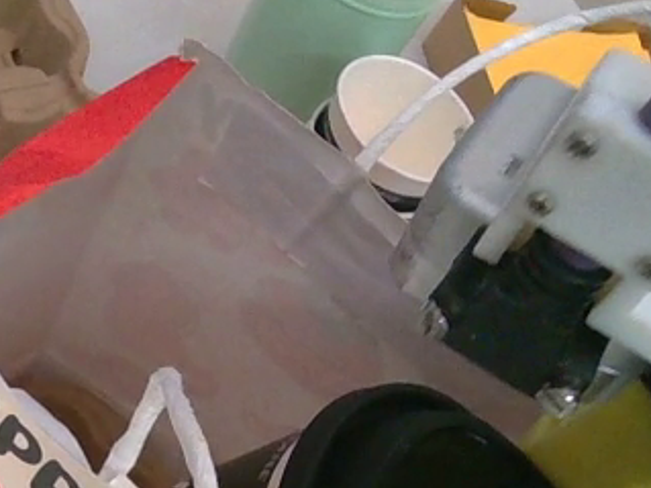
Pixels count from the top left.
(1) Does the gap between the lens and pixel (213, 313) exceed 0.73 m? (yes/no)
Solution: no
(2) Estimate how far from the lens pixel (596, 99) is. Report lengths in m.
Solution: Close to 0.096 m.
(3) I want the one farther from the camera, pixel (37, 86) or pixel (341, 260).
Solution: Probably pixel (37, 86).
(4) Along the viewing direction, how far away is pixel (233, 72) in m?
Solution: Somewhere near 0.238 m.
